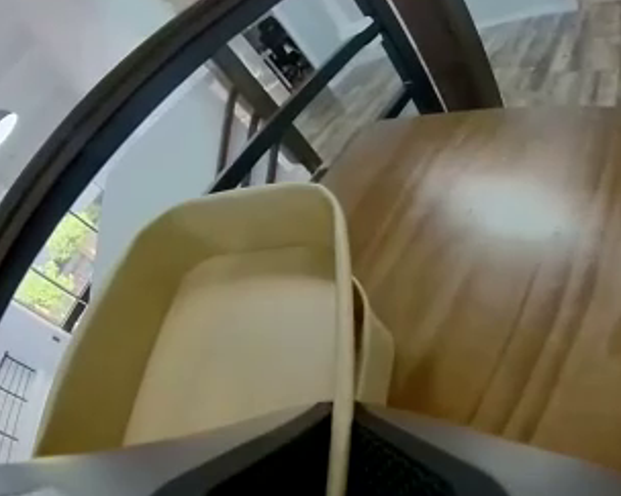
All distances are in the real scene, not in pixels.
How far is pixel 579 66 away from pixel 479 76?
1.101m

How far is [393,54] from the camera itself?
0.663 meters

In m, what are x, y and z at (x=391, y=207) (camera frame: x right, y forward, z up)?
(0.073, 0.274, 0.038)

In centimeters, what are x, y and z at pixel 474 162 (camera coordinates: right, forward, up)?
(14.1, 24.0, 7.5)

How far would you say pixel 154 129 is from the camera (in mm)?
1727

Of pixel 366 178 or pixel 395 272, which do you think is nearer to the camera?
pixel 395 272

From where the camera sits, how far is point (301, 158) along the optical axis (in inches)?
82.06

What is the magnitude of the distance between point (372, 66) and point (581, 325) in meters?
3.541

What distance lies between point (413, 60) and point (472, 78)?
287 millimetres

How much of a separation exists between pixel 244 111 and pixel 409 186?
75.40 inches

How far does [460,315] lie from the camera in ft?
0.566

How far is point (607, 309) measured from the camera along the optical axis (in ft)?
0.383

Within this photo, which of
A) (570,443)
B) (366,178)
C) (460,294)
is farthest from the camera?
(366,178)

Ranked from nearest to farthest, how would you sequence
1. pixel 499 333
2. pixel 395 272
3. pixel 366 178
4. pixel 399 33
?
pixel 499 333 < pixel 395 272 < pixel 366 178 < pixel 399 33

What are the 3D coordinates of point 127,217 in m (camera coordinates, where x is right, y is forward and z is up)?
(-1.073, 1.702, 0.181)

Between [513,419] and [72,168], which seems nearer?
[513,419]

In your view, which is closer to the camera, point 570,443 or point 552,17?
point 570,443

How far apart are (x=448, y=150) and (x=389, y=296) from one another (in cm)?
16.0

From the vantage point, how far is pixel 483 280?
17.6cm

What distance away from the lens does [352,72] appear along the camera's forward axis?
10.834 ft

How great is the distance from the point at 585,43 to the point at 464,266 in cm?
223.5

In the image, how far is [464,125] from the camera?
0.277 meters

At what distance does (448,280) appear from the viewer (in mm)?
192
